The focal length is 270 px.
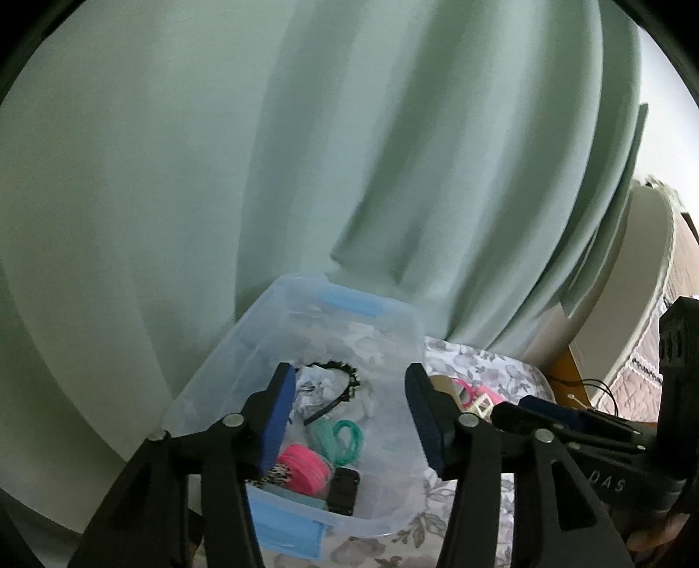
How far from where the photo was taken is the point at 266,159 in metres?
0.33

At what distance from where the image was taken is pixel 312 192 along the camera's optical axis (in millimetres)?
373

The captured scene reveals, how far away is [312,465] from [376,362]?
26.5cm

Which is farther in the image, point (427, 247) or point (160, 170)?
point (427, 247)

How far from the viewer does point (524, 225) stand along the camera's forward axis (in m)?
0.38

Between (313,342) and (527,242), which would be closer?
(527,242)

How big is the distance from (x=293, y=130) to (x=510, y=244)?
1.329 ft

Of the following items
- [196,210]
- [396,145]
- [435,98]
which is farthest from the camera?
[396,145]

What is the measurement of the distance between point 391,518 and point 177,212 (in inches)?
16.37

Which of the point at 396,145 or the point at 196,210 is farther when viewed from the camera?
the point at 396,145

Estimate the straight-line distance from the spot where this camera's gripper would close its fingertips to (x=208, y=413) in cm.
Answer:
17.9

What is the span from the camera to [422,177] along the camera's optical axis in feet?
1.24

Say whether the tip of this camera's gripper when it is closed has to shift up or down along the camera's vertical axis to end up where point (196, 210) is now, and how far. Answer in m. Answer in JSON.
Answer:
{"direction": "up", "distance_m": 0.119}

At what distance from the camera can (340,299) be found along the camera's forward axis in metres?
0.39

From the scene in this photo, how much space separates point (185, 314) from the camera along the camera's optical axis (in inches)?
10.11

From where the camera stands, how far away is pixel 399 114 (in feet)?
1.14

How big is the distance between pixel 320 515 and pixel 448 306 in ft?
1.58

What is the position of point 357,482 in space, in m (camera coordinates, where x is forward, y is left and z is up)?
(0.272, -0.011, -0.223)

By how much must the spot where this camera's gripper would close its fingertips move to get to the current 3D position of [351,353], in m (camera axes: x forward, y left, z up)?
(0.371, -0.006, -0.067)

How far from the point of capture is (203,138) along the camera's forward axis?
0.18 meters

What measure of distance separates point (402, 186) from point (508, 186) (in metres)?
0.20

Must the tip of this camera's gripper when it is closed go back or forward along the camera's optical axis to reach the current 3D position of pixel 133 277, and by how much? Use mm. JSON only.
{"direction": "forward", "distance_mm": 39}

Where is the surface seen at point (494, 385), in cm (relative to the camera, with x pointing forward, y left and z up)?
(49.5, -31.4, -18.4)

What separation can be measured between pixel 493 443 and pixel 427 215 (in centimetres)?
40.3

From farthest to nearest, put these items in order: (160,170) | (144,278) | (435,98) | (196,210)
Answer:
(435,98), (196,210), (144,278), (160,170)

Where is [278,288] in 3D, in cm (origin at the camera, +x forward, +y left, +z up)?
(35.4, 9.5, 1.5)

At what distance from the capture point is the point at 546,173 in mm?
324
